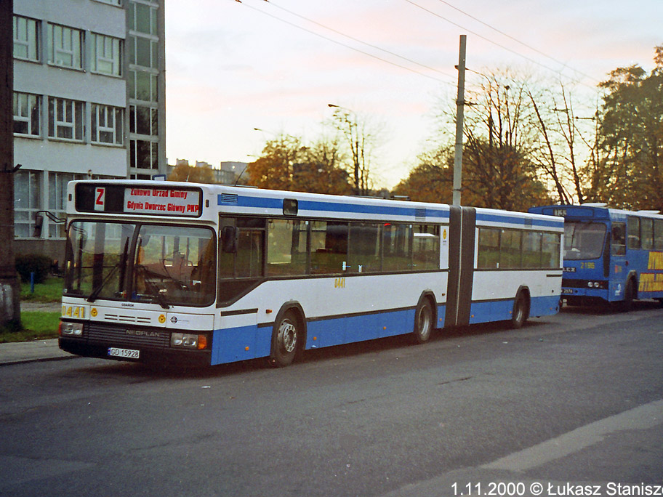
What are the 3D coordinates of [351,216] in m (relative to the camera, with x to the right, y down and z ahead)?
(0.33, -0.53, 14.38)

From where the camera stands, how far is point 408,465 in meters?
6.91

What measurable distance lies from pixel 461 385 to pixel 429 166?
4039cm

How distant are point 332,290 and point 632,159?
39.7m

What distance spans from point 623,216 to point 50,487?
22884mm

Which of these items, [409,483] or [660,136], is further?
[660,136]

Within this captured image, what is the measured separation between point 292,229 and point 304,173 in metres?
47.7

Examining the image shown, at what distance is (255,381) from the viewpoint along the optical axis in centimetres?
1130

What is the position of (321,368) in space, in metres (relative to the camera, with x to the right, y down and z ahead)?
(-0.14, 1.78, 12.77)

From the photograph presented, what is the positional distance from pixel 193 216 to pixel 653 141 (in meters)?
44.8

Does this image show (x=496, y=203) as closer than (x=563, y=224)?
No

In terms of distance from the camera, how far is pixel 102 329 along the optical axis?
444 inches

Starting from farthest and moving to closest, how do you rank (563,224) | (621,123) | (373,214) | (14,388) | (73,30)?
1. (621,123)
2. (73,30)
3. (563,224)
4. (373,214)
5. (14,388)

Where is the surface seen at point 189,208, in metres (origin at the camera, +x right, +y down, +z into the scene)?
(-1.83, -0.52, 11.11)

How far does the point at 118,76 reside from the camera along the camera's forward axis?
42344mm

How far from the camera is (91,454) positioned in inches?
277

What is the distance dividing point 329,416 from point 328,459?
6.18 feet

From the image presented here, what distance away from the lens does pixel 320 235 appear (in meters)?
13.6

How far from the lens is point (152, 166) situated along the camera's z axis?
5653 centimetres

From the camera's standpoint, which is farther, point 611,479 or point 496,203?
point 496,203

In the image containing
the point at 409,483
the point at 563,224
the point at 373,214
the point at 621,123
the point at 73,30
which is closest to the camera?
the point at 409,483

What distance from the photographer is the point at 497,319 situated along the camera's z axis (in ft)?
63.8

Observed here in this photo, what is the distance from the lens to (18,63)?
38000mm
